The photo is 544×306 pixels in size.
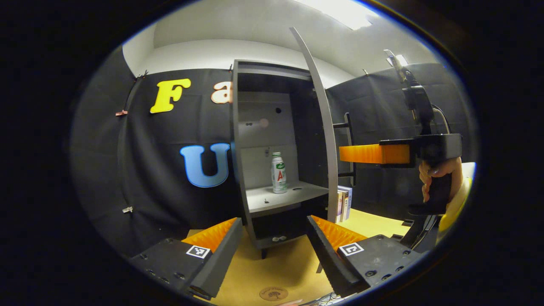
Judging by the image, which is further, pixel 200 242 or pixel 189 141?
pixel 189 141

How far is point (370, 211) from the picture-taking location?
3.080 feet

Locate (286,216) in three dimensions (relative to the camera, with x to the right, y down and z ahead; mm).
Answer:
(90, 403, 701)

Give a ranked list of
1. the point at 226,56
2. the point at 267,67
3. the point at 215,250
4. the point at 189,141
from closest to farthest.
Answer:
the point at 215,250
the point at 267,67
the point at 189,141
the point at 226,56

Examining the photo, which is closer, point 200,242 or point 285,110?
point 200,242

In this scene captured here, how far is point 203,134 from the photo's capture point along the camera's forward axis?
785 millimetres

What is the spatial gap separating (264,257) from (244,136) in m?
0.733

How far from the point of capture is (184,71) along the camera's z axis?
733 millimetres

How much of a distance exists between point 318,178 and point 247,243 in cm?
57.6

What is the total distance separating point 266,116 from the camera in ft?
2.523

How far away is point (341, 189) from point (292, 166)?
333 mm

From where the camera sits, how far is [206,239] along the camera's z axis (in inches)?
3.45

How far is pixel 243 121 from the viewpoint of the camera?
2.392 ft

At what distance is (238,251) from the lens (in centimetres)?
53.5

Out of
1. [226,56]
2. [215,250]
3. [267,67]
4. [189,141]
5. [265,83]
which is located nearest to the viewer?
[215,250]

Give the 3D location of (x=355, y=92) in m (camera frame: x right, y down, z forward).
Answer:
(0.870, -0.726, 1.054)

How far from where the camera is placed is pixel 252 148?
29.18 inches

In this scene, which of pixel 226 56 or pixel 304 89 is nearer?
pixel 304 89

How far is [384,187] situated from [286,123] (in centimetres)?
105.5

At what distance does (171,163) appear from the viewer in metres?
0.691

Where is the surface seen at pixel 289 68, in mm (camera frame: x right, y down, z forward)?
(89, -468, 524)

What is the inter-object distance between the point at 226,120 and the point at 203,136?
196 mm

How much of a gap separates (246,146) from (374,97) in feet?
4.042
